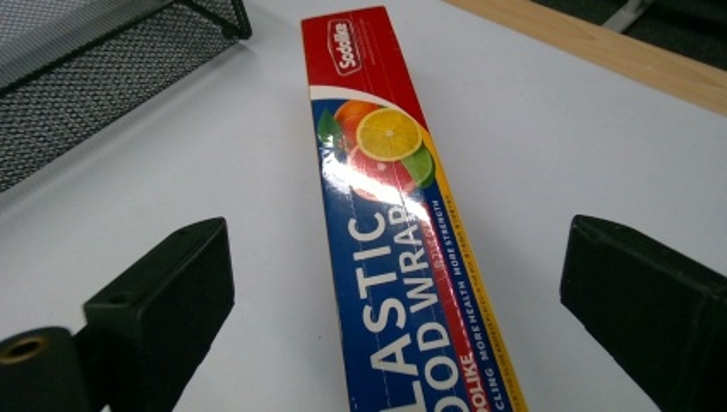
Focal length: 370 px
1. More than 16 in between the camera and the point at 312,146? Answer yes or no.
no
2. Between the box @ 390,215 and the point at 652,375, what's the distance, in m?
0.089 m
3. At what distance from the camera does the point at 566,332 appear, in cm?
16.9 cm
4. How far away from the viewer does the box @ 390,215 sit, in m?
0.142 m
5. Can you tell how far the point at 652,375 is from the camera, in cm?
7.0 cm
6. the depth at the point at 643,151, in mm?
215 mm
